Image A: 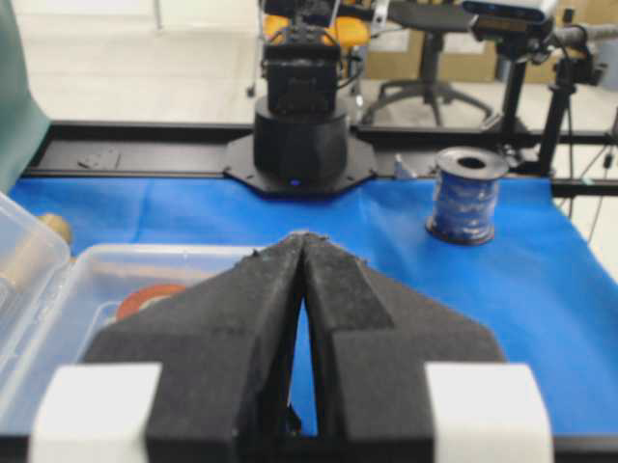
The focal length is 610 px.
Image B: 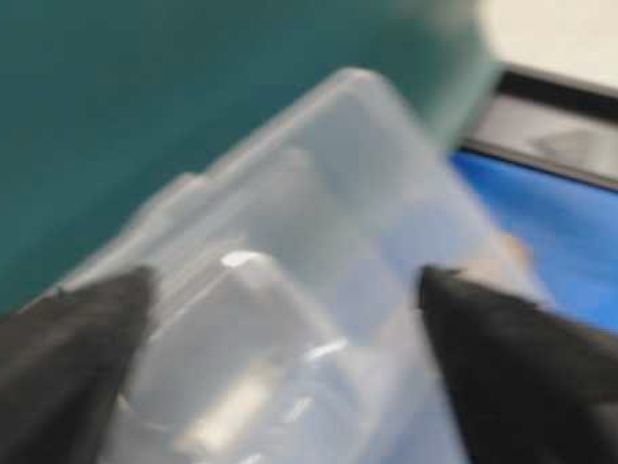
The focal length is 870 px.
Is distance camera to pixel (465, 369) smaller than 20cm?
Yes
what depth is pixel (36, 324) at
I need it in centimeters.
12.3cm
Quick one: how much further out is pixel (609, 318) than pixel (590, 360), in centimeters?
47.7cm
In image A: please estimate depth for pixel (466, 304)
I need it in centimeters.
12.9cm
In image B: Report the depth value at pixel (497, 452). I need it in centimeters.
13.2cm
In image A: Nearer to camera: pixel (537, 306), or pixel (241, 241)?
Pixel (537, 306)
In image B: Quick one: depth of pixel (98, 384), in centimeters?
14.1cm
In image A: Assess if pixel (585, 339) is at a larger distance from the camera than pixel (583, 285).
No
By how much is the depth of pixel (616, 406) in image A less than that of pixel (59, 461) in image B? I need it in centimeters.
4.2cm
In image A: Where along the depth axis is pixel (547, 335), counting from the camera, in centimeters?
9.4cm
